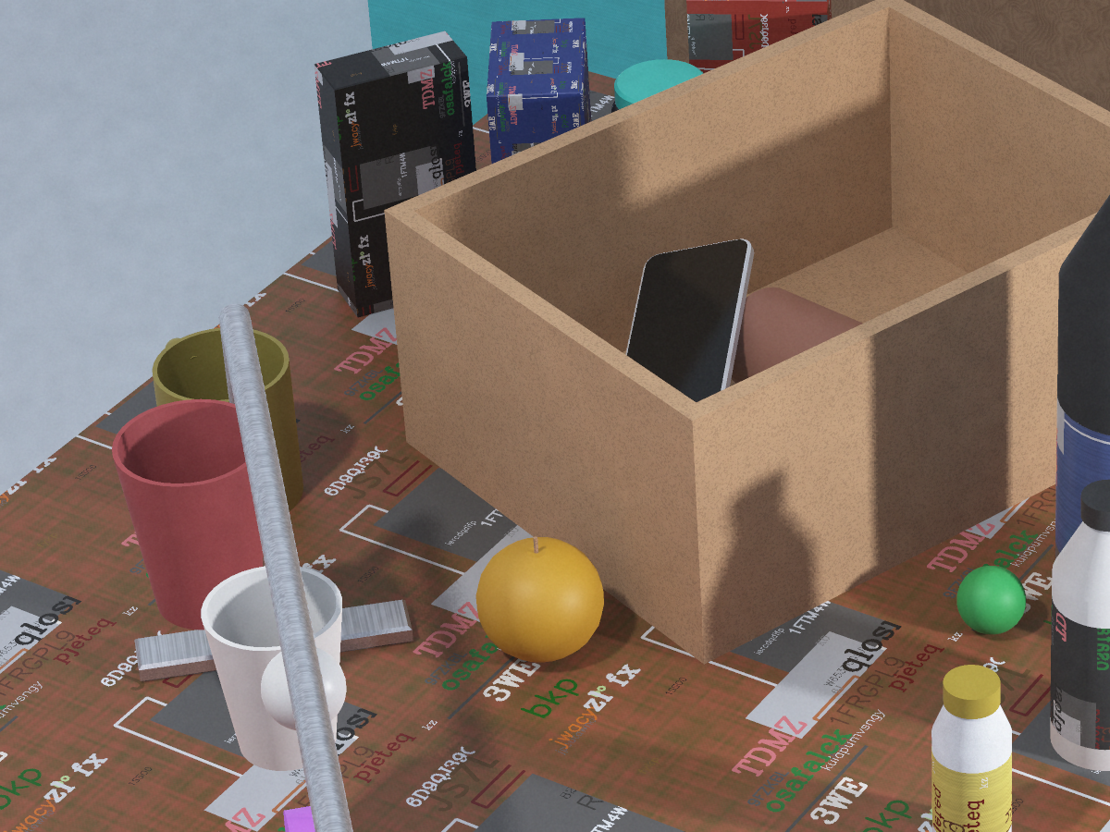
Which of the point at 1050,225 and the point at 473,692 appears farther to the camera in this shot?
the point at 1050,225

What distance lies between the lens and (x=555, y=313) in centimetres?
237.2

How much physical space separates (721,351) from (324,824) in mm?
680

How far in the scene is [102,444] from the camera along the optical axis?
259.1 cm

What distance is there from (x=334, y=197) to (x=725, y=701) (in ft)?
1.668

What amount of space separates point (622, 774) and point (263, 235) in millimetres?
1726

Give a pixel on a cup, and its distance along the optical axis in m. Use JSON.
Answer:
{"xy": [188, 501], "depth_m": 2.233}

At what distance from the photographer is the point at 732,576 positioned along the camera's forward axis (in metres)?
2.350

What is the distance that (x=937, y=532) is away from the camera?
2446mm

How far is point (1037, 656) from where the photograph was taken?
235.6 cm

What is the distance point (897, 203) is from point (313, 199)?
1352 millimetres

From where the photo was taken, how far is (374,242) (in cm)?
267.0

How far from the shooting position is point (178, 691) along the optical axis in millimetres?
2377

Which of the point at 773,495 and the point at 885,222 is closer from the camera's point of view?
the point at 773,495

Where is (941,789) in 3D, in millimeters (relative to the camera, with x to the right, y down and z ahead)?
(205, 199, 2189)

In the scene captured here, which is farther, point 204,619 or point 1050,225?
point 1050,225

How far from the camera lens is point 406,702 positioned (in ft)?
7.729

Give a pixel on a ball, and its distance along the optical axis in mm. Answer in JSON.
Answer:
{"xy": [991, 600], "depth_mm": 2351}

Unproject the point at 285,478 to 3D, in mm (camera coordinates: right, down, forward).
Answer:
(-164, 38, 2504)
